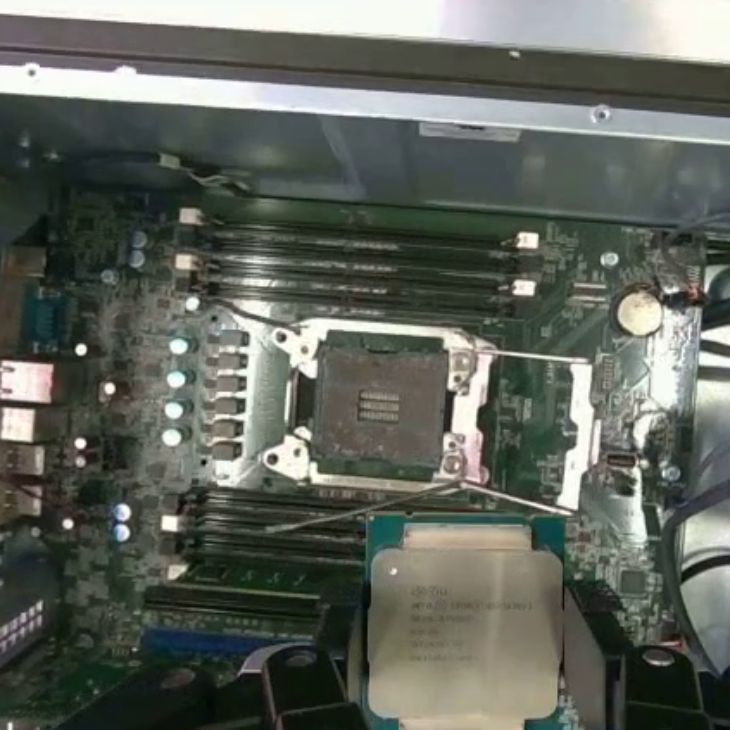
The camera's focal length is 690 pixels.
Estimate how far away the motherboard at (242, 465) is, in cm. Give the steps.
Actual size ≈ 30.6 cm
Edges: (0, 449), (678, 494)
Apparent size = √((678 − 0)² + (494 − 449)²) = 679 px
Depth = focal length × actual size / apparent size = 690 × 30.6 / 679 = 31.1 cm
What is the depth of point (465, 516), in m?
0.155
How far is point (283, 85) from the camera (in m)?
0.165
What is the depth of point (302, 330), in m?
0.317
